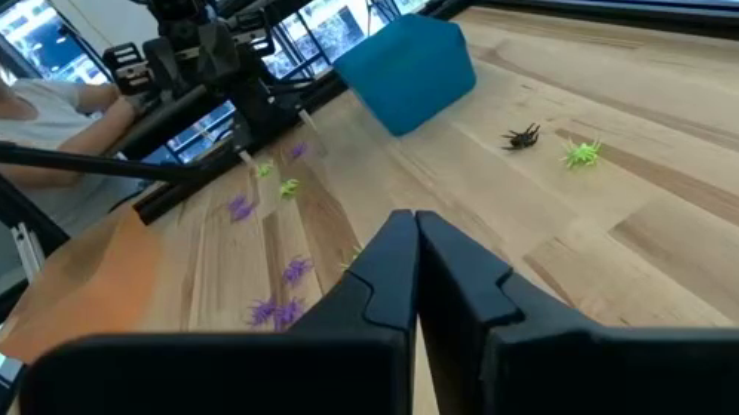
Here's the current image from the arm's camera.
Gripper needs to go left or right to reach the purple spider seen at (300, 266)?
left
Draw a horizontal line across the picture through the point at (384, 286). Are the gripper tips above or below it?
above
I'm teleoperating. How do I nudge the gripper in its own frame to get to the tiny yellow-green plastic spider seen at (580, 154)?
right by 136 millimeters, down by 70 millimeters, forward by 224 millimeters
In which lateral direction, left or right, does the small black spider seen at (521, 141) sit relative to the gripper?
right
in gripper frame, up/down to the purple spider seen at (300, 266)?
down by 190 millimeters
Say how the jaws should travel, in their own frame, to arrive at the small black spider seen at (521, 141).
right by 108 millimeters, down by 78 millimeters, forward by 275 millimeters
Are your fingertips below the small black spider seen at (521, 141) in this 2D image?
yes
